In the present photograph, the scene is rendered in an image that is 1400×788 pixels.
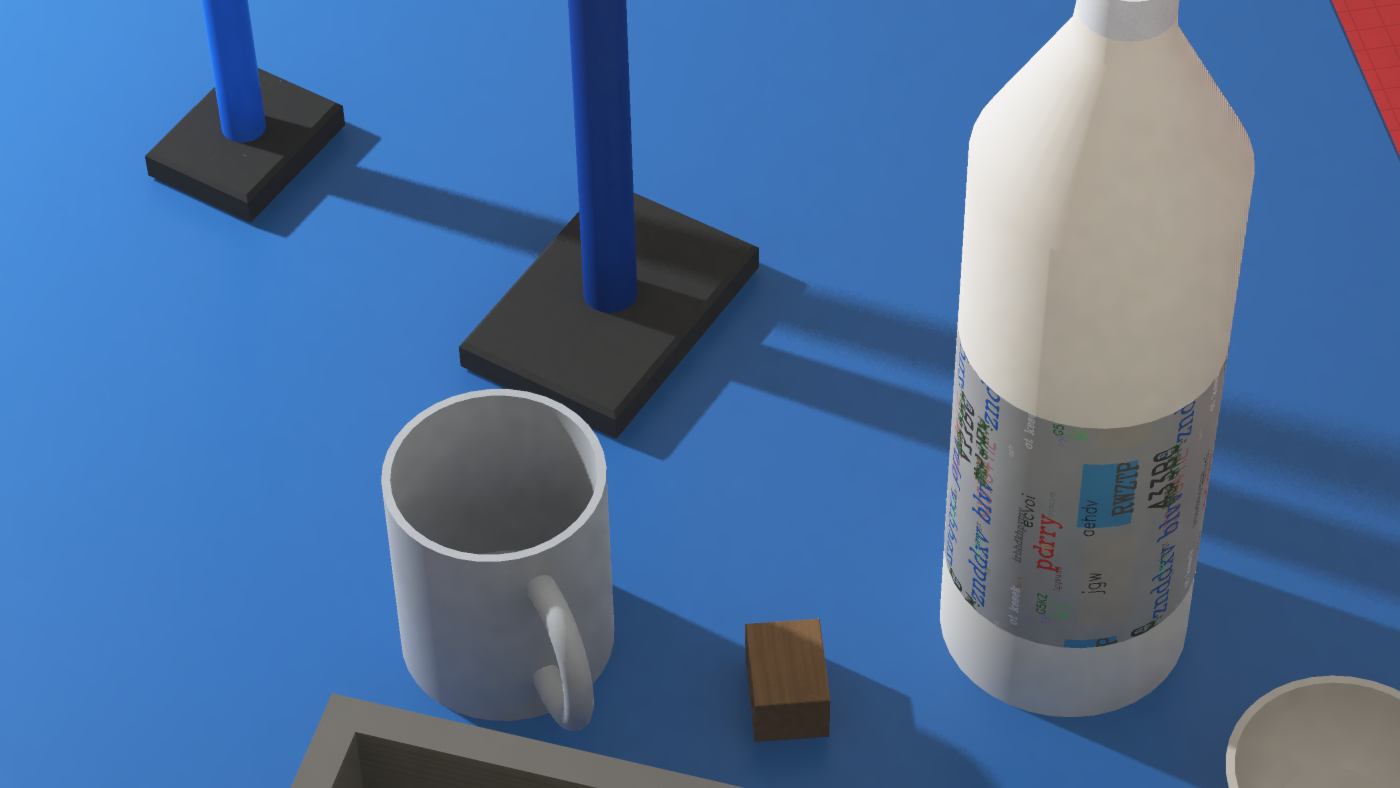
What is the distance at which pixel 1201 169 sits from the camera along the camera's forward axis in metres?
1.075

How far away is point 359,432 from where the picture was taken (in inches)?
52.82

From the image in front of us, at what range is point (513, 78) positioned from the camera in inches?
57.72

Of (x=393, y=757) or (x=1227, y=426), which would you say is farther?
(x=1227, y=426)

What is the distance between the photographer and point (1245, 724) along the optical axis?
47.71 inches

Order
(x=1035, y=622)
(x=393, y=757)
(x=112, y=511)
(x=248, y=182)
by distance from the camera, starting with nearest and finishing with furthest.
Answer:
(x=393, y=757), (x=1035, y=622), (x=112, y=511), (x=248, y=182)

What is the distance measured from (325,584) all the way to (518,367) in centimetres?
11.4

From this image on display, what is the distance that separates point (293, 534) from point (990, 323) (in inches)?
12.24

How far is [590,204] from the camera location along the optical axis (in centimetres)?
131.8

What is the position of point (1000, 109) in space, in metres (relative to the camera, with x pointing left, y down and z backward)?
(-0.092, -0.087, -1.096)

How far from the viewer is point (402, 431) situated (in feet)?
4.015

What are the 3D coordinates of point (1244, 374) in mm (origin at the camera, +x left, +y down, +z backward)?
(-206, -7, -1355)

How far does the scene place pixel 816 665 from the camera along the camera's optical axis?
124.1cm

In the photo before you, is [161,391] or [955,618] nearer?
[955,618]

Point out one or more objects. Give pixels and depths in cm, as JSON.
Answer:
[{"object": "mug", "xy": [507, 604], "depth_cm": 120.4}]

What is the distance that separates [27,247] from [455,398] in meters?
0.257

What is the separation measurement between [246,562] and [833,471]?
21.8 cm

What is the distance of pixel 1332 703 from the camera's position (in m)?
1.228
